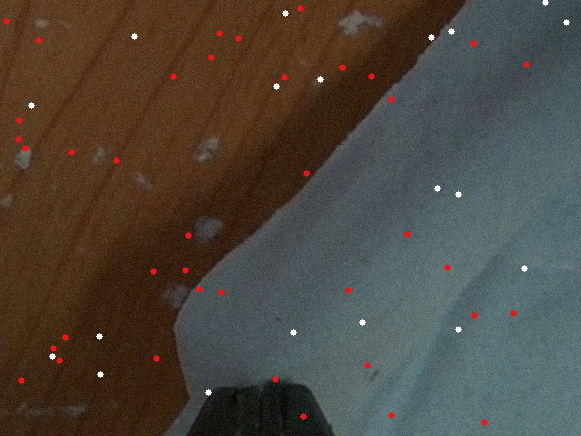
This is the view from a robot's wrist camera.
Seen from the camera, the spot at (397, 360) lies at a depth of 12.9 centimetres.
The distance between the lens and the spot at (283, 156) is 13.4 centimetres.
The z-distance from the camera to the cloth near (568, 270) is 13.5 centimetres.
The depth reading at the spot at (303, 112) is 13.5 centimetres.
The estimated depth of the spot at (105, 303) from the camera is 12.8 centimetres.
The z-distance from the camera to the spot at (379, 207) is 12.8 centimetres.
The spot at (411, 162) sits 13.0 centimetres from the camera.
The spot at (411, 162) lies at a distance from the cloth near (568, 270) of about 3.3 centimetres.
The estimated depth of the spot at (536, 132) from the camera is 13.2 centimetres.
